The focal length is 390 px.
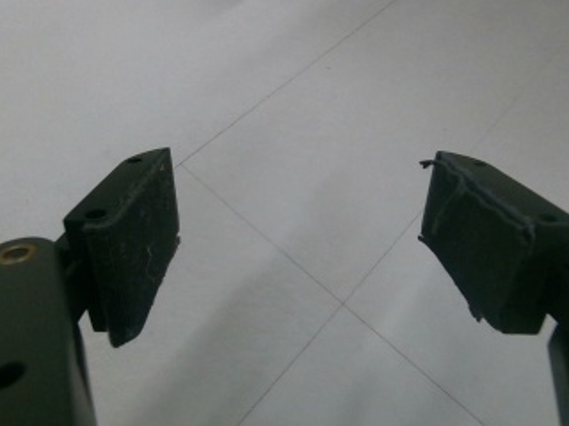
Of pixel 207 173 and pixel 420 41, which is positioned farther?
pixel 420 41

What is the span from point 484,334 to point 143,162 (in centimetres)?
12.9

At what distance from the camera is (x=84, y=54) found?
20.8cm

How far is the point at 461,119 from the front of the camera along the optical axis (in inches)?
7.39

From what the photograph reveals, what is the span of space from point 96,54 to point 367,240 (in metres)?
0.176

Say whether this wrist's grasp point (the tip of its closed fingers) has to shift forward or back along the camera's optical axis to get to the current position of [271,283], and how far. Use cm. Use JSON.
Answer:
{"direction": "forward", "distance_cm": 3.9}

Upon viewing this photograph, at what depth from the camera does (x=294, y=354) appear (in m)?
0.135

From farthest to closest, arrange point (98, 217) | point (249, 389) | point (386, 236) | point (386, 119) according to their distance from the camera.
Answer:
point (386, 119) > point (386, 236) > point (249, 389) > point (98, 217)

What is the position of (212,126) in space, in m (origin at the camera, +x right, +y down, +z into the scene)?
(-0.034, -0.041, 0.184)

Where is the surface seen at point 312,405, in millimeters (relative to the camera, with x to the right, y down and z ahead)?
(9, 64, 127)

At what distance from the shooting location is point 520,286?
7.8 cm

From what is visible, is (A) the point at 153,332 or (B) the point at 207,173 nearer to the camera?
(A) the point at 153,332

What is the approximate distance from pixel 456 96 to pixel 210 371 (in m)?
0.171

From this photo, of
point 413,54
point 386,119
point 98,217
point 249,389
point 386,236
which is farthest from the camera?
point 413,54

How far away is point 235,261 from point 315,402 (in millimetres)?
58

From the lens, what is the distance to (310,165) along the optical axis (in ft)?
0.568

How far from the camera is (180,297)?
0.470 feet

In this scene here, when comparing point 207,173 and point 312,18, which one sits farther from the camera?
point 312,18

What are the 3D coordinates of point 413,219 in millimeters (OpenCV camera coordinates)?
(53, 3, 160)

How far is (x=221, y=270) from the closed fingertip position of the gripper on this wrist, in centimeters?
5.6

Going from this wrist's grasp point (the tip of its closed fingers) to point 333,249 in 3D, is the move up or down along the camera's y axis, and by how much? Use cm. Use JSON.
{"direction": "down", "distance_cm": 1.9}

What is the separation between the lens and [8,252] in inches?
2.96

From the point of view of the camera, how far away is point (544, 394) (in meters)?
0.130

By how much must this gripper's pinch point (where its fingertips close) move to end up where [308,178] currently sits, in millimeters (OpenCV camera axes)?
(8, -11, 62)

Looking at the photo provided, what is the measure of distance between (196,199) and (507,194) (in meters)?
0.117

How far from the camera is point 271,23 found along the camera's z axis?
0.726 feet
